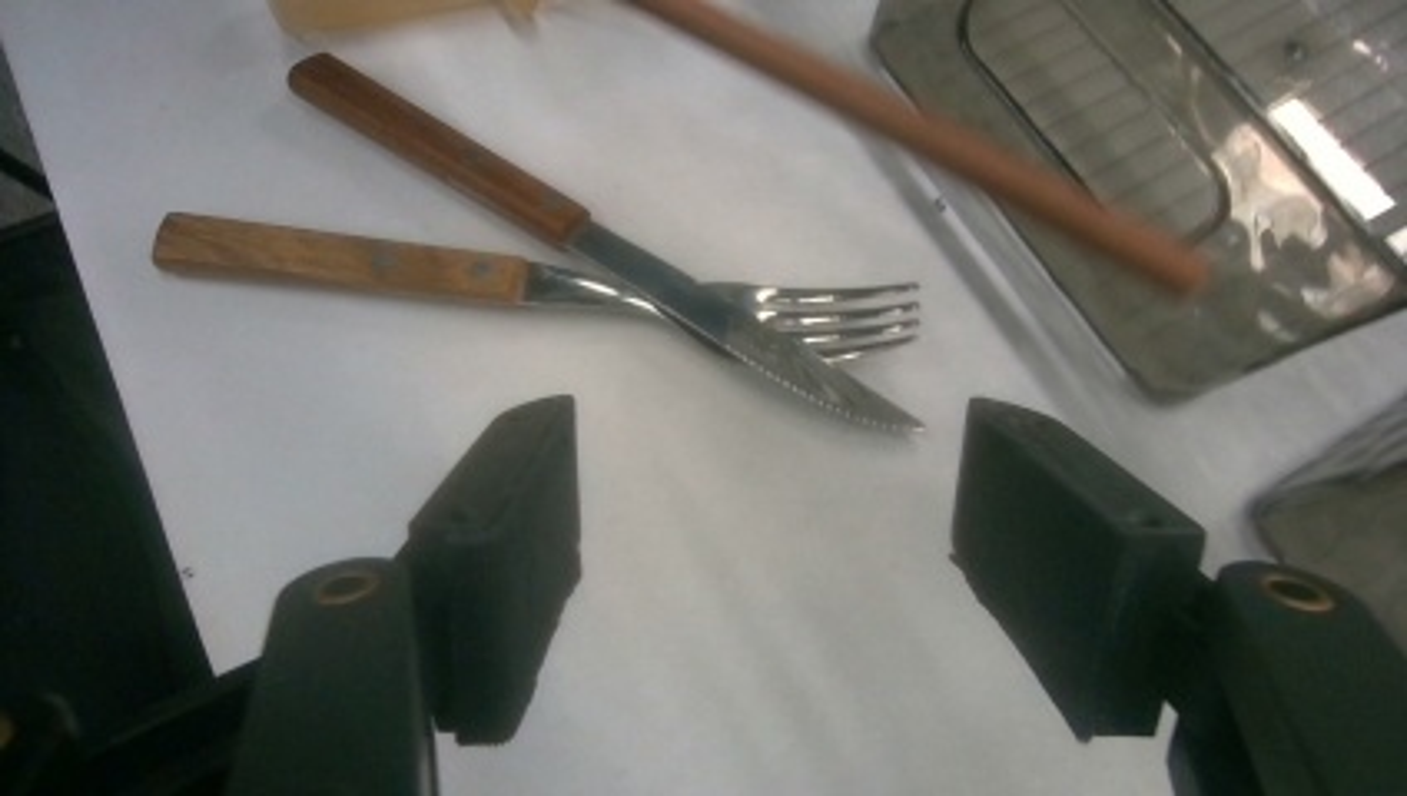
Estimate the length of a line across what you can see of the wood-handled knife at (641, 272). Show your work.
Physical size ≈ 20.0 cm
Opposite edges: (298, 64), (902, 431)
Size in the image = √((902 − 298)² + (431 − 64)²) = 707 px
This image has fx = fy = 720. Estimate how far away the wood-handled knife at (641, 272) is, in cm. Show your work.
Depth = focal length × physical size ÷ size in the image = 720 × 20.0 ÷ 707 = 20.4 cm
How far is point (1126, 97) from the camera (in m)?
0.16
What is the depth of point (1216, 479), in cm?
19.7
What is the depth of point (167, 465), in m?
0.18
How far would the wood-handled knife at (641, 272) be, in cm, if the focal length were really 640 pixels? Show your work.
Depth = focal length × physical size ÷ size in the image = 640 × 20.0 ÷ 707 = 18.1 cm
